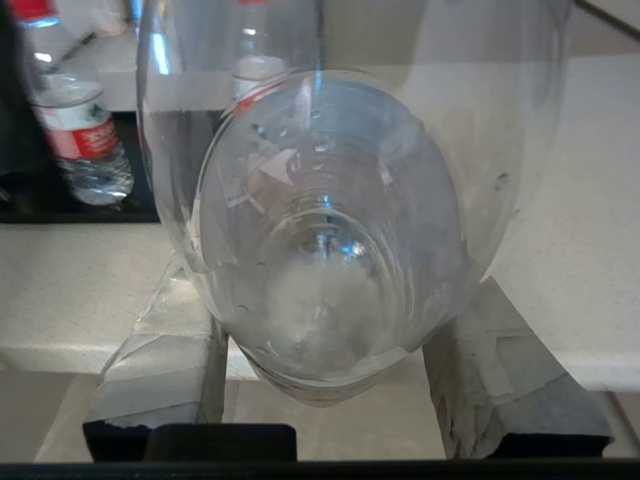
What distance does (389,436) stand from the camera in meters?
1.032

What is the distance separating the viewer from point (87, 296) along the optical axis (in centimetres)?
36.4

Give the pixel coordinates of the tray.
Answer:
(20,206)

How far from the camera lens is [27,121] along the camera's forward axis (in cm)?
48.2

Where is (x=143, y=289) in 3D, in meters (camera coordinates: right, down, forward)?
(-0.159, 0.044, 0.371)

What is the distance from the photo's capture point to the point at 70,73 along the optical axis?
1.261 feet

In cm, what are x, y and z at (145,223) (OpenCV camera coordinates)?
(-18.5, -1.7, 43.6)

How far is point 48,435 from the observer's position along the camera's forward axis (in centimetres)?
101.9

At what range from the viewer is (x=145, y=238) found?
16.50 inches

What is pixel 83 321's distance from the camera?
1.135 feet

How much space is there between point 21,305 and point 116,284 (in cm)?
8.3

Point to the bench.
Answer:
(607, 201)

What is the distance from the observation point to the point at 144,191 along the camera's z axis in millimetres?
476

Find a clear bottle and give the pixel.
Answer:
(321,221)
